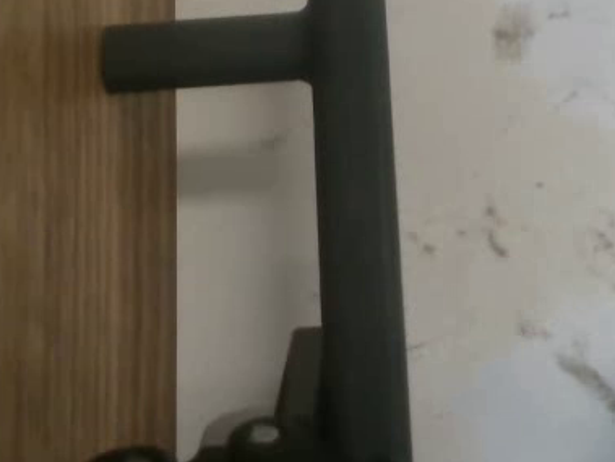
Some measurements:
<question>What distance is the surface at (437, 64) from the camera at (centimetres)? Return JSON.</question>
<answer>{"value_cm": 25.1}</answer>
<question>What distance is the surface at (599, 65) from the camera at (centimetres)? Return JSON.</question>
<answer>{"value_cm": 24.4}</answer>
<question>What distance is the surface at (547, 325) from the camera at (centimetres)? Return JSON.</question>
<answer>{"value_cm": 23.5}</answer>
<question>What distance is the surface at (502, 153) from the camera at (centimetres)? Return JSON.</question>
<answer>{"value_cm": 24.4}</answer>
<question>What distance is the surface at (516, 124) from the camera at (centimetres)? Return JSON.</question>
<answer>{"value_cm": 24.4}</answer>
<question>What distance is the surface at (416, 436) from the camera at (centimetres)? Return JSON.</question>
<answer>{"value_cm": 23.5}</answer>
